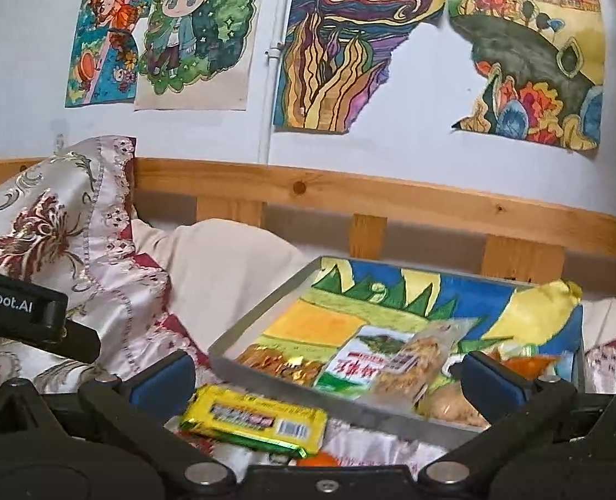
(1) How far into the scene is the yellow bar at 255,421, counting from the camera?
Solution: Somewhere near 0.298 meters.
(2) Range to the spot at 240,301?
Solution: Somewhere near 0.506 meters.
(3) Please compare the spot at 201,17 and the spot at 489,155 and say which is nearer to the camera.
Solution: I'd say the spot at 489,155.
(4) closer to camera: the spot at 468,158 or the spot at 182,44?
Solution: The spot at 468,158 sits closer.
